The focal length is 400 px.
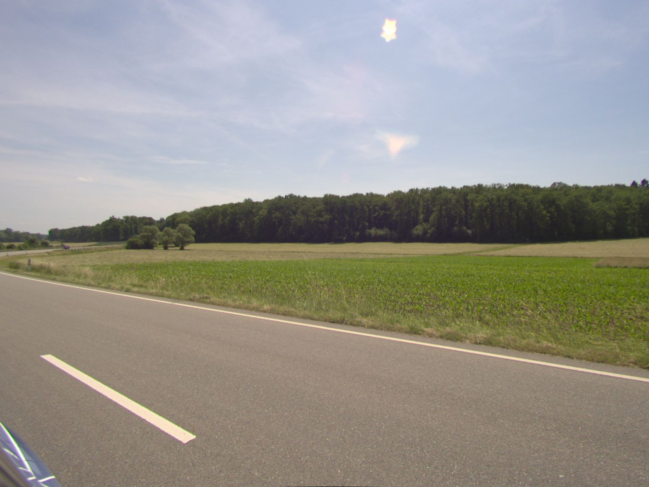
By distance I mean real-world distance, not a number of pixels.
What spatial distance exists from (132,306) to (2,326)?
10.3 ft

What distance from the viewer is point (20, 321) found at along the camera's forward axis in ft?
29.0

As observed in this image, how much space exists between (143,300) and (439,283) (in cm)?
1723

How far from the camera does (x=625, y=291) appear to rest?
69.0 feet

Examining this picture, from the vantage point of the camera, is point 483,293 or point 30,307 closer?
point 30,307

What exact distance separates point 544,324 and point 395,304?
621 centimetres

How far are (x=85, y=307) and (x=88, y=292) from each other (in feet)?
15.4

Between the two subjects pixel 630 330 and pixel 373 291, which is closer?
pixel 630 330

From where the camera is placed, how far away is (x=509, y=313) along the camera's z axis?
1492 centimetres

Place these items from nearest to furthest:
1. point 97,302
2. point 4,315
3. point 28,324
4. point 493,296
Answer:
1. point 28,324
2. point 4,315
3. point 97,302
4. point 493,296

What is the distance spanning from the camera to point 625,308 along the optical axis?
1506cm

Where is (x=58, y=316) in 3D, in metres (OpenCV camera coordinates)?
(-6.15, 1.65, 9.54)

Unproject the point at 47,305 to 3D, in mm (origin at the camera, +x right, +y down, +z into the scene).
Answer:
(-7840, 1712, 11666)

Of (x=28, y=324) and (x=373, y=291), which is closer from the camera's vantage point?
(x=28, y=324)

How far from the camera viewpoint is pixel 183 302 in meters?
11.7

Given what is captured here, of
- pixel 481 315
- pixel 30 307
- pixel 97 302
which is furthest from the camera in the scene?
pixel 481 315

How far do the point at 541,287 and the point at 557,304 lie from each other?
14.9ft

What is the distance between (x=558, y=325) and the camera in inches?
522

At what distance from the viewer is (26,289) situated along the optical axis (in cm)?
1721

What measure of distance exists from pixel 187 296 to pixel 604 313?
47.5 ft

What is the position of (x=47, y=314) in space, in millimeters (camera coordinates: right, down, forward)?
(-6624, 1662, 9876)

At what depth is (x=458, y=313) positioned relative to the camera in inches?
634

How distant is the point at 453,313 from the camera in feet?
51.0
